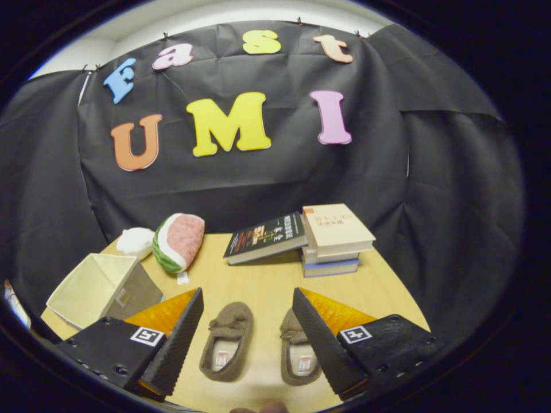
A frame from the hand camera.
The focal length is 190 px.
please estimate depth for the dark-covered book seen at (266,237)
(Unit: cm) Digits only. 55.0
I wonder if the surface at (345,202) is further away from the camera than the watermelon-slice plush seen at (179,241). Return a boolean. True
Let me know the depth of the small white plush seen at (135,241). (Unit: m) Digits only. 0.516
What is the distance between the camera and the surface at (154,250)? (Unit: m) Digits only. 0.458
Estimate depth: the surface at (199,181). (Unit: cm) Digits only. 78.5
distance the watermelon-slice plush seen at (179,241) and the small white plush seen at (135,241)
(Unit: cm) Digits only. 20.8
